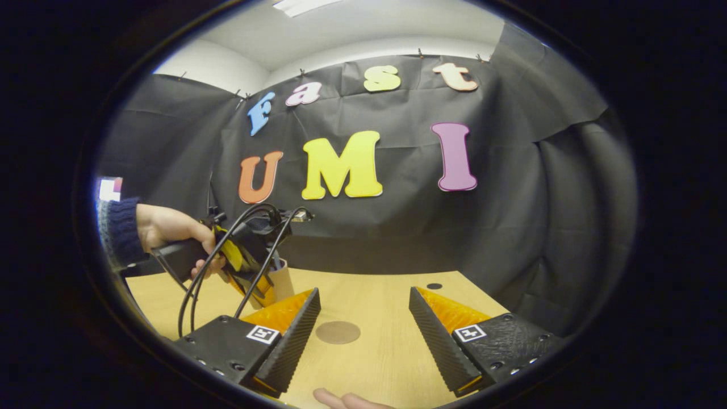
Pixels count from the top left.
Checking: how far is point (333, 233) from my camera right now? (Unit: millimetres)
731 millimetres

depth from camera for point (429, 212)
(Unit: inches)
25.5 inches

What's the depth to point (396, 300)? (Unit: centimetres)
47.4 centimetres

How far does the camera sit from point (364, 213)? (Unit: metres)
0.709 metres

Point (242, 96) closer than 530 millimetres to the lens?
no

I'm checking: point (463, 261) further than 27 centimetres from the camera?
yes

